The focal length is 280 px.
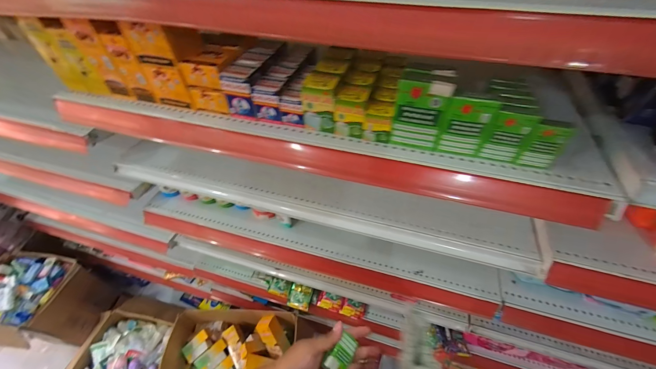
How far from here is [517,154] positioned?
34.8 cm

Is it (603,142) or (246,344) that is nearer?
(603,142)

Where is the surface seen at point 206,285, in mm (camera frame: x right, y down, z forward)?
(-542, 451, 1243)

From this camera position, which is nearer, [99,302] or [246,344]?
[246,344]

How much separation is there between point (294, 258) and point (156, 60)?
0.614 m

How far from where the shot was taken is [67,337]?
1221mm

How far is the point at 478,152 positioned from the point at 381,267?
13.83 inches

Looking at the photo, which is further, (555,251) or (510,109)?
(555,251)

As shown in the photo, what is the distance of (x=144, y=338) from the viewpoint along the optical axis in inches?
46.53

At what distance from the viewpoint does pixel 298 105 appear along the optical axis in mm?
394

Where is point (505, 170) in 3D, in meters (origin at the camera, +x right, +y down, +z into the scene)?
(0.226, -0.018, 0.356)

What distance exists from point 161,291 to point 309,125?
60.48 inches

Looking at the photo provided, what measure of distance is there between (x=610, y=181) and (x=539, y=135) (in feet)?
0.358

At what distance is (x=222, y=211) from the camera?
72.1cm

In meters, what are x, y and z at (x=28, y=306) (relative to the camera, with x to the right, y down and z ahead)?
(-1.131, 0.462, 1.054)

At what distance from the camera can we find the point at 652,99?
1.109 feet

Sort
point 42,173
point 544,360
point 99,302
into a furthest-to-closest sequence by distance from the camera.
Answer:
point 99,302 > point 42,173 > point 544,360

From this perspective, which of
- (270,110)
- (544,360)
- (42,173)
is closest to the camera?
(270,110)

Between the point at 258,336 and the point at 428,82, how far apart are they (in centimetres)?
94.7

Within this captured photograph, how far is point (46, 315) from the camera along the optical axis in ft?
3.566

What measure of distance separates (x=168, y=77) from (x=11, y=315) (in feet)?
4.184

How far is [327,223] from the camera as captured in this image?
2.107 ft

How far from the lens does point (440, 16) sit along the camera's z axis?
1.067 ft
